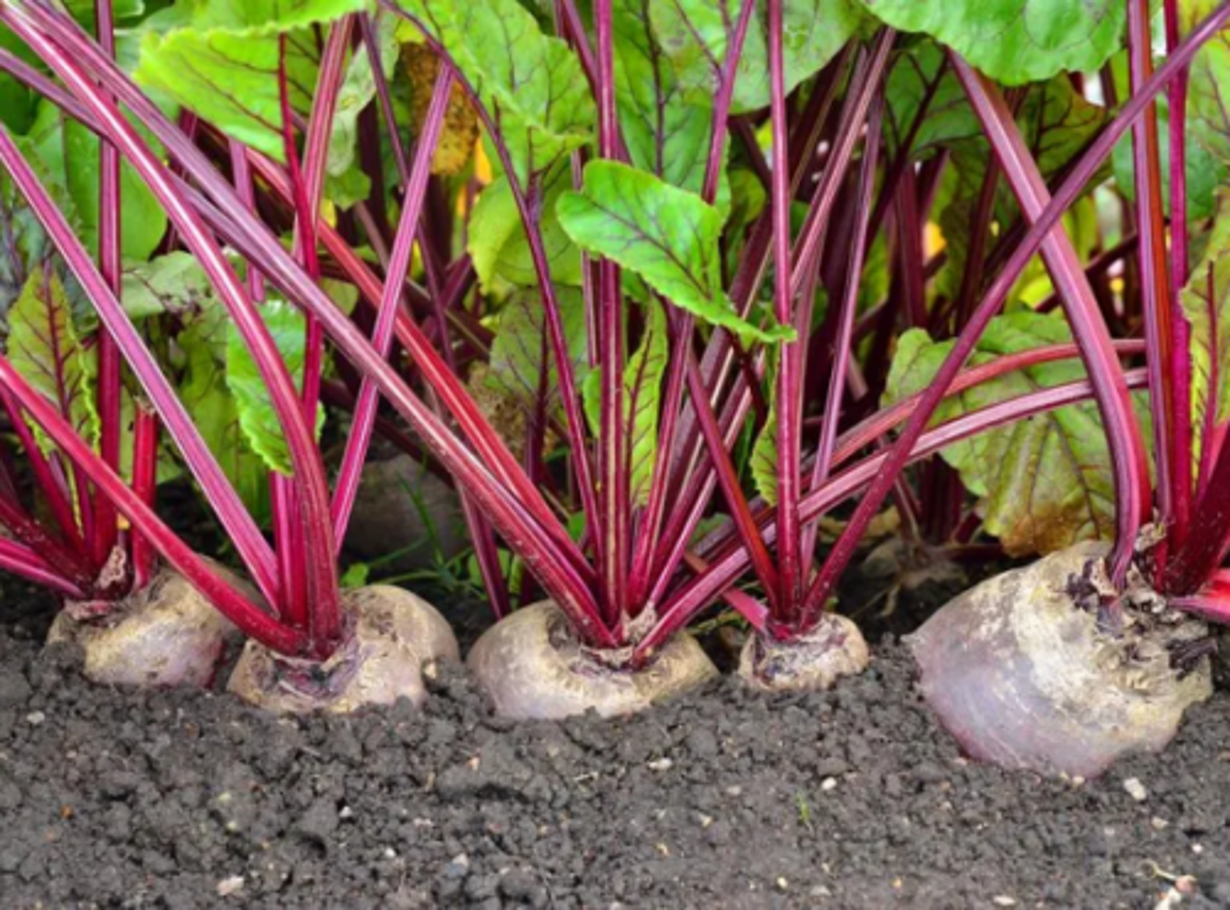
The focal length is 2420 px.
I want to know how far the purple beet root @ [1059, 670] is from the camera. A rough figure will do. 71 centimeters.
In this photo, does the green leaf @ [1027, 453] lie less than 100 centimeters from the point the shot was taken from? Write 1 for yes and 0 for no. 1
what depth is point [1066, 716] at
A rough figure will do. 71 centimeters.
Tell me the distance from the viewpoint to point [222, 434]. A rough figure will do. 81 centimeters.
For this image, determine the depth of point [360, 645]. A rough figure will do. 73 centimeters.
